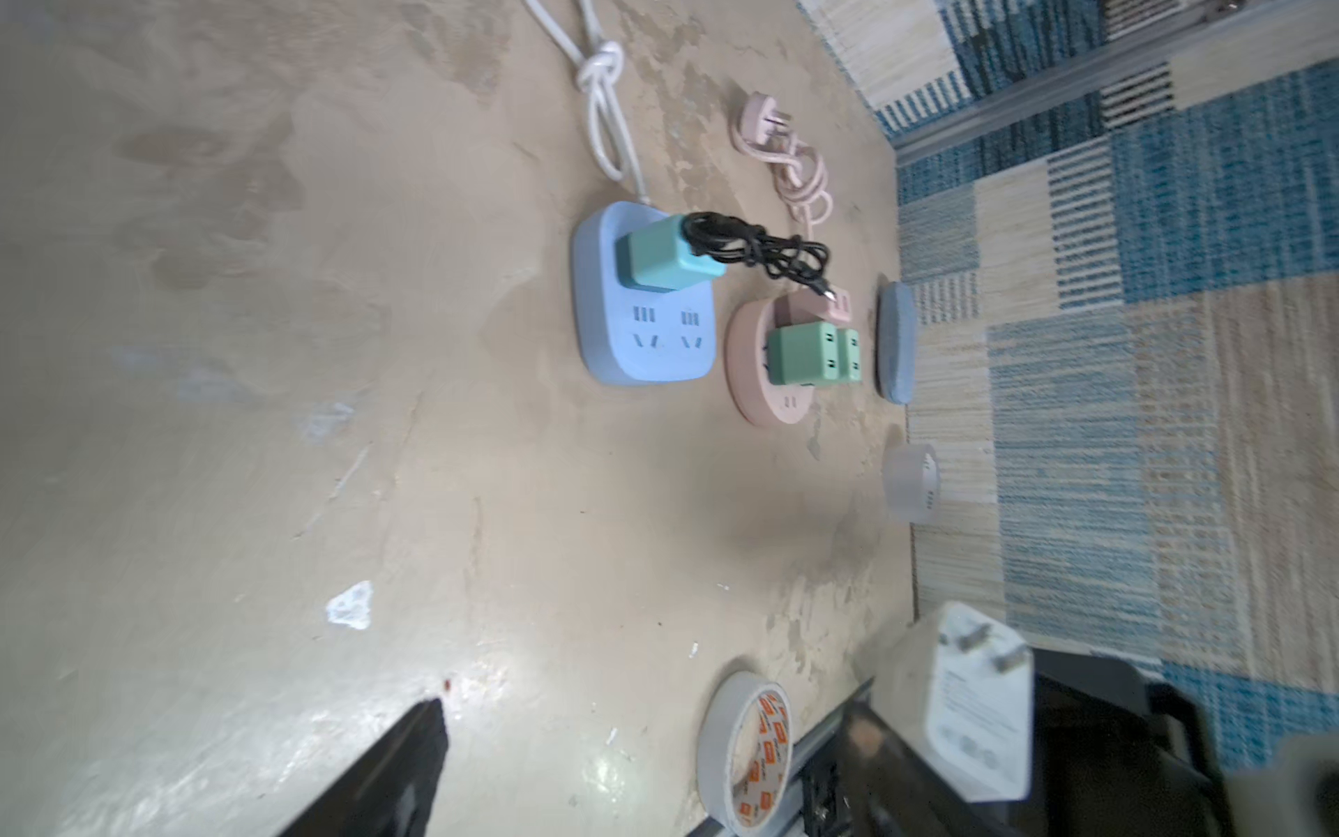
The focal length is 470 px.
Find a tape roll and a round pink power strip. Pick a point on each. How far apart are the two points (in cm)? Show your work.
Tape roll: pixel (755, 782), depth ≈ 35.9 cm
Round pink power strip: pixel (769, 405), depth ≈ 36.7 cm
Gap across the image ≈ 27.2 cm
Depth gap = 36.7 − 35.9 = 0.8 cm
Distance = √(gap across the image² + depth gap²) = √(27.2² + 0.8²) = 27.2 cm
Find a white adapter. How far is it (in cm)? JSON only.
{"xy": [950, 692], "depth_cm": 16.3}
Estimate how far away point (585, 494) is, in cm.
27.0
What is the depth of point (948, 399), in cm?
72.0
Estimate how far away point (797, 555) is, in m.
0.443
